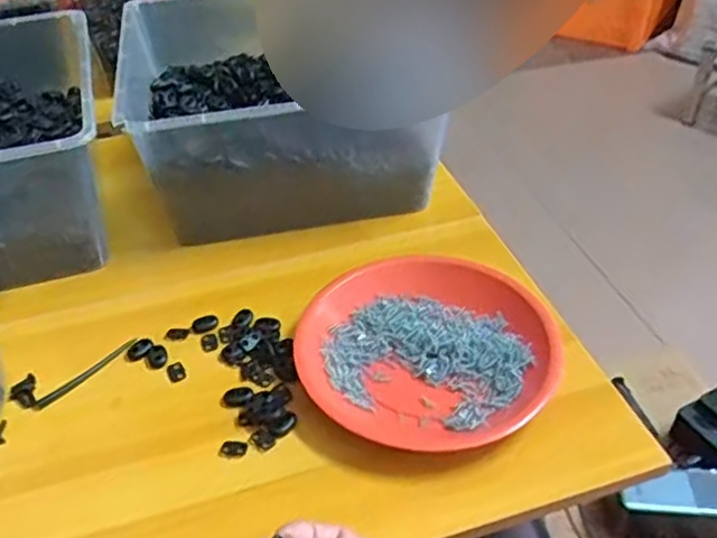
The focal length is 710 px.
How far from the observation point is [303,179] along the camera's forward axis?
652mm

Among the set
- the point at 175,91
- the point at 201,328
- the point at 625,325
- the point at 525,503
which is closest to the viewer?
the point at 525,503

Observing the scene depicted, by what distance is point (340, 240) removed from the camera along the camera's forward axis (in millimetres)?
689

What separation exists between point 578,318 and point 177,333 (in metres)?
1.050

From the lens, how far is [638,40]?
230.8 cm

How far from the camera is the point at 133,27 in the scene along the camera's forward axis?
2.513 ft

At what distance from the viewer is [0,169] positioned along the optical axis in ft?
2.014

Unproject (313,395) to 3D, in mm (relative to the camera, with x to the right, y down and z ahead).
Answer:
(-32, 90, 509)

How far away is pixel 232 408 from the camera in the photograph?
527mm

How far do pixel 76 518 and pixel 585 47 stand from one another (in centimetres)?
218.4

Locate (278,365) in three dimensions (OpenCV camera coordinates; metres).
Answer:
(-0.062, 0.075, 0.551)

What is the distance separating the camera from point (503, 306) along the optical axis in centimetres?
57.6

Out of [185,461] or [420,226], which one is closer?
[185,461]

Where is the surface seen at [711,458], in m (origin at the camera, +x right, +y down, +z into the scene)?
(0.383, 0.206, 0.773)

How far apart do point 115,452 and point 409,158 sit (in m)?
0.366

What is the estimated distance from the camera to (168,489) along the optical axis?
1.597ft

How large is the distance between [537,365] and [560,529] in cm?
29.5

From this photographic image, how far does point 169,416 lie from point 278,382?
3.28 inches

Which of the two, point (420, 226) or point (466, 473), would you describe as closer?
point (466, 473)

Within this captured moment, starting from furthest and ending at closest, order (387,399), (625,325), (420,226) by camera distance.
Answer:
(625,325)
(420,226)
(387,399)

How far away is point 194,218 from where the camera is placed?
0.688 meters

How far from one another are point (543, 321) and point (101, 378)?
34.6cm

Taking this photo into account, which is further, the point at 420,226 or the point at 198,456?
the point at 420,226
